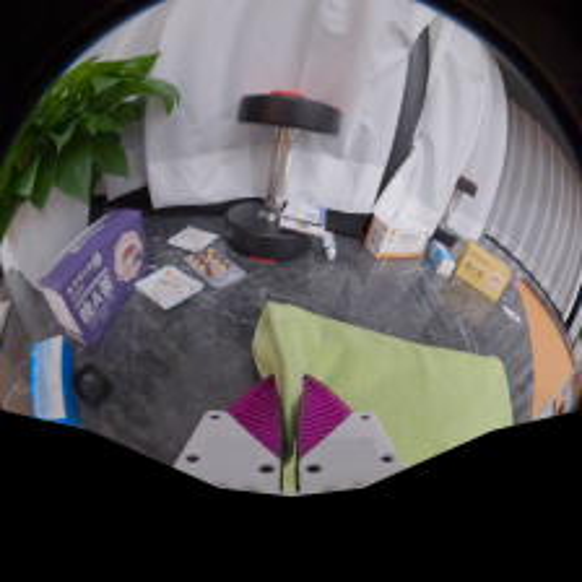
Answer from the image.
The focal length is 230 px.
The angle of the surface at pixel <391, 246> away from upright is 4 deg.
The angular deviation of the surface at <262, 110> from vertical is 3 deg.
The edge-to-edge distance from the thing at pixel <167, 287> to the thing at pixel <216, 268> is 0.7 inches.
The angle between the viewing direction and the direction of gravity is 50 deg.
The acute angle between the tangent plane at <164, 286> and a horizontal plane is 3 deg.
